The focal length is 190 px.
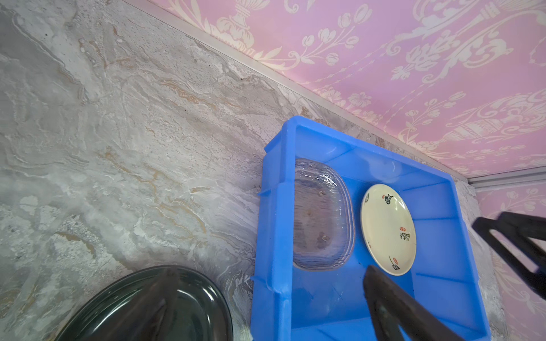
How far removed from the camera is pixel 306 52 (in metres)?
0.336

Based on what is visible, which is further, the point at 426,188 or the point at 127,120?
the point at 426,188

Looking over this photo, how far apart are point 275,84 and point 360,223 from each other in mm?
282

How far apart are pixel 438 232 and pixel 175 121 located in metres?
0.479

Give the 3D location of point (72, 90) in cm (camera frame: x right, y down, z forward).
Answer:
(-21.8, -7.9, 21.0)

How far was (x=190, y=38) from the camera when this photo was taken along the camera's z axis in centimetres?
29.3

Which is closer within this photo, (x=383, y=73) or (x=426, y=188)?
(x=383, y=73)

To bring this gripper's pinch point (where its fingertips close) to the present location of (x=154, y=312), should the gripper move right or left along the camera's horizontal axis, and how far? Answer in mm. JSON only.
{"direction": "left", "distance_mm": 46}

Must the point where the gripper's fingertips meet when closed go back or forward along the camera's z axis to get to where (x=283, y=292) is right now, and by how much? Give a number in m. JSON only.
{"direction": "forward", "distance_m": 0.066}

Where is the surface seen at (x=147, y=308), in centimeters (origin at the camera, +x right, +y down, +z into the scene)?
(-4.7, 5.0, 7.3)

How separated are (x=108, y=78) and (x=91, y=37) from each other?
2.06 inches

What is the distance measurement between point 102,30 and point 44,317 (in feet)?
0.954

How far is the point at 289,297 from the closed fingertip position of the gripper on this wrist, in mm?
86

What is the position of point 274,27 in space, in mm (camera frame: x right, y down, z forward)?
(6, -209, 304)

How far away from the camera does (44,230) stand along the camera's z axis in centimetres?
17.4

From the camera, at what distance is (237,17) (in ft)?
0.983

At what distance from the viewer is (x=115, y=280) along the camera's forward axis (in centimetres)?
18.8

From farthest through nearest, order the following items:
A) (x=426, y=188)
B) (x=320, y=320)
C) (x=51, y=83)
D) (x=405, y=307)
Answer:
(x=426, y=188), (x=320, y=320), (x=51, y=83), (x=405, y=307)

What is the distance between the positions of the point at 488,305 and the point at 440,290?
0.326 metres

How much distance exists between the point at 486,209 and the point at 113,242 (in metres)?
0.984

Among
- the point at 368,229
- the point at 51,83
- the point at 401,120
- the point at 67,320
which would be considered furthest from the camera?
the point at 401,120

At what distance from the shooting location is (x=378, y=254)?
0.339 m

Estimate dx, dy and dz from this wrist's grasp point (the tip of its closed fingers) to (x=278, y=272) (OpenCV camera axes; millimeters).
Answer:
(7, 33, 69)

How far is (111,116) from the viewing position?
0.220m

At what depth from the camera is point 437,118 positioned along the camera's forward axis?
0.429m

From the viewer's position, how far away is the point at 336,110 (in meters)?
0.407

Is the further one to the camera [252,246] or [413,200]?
[413,200]
